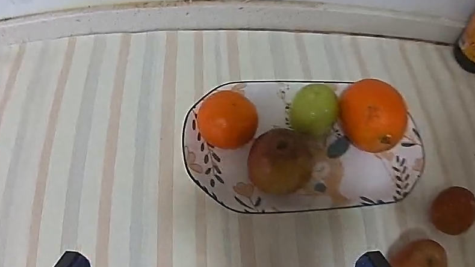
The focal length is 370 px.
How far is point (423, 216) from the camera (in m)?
0.378
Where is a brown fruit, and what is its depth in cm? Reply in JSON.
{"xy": [420, 263], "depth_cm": 29.8}
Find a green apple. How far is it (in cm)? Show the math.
Pixel: (313, 116)
Endpoints: (292, 101), (337, 117)
Span in pixels = √((337 − 292)² + (117 − 101)²) = 48 px
True span ≈ 5.0 cm
Distance from the camera = focal length × true span / span in pixels = 370 × 5.0 / 48 = 38.5 cm
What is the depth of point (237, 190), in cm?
37.4
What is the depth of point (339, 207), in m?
0.358
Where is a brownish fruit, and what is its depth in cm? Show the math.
Pixel: (279, 157)
Endpoints: (247, 161), (313, 161)
Span in pixels = 313 − 247 = 66 px
True span ≈ 6.3 cm
Distance from the camera = focal length × true span / span in pixels = 370 × 6.3 / 66 = 35.3 cm
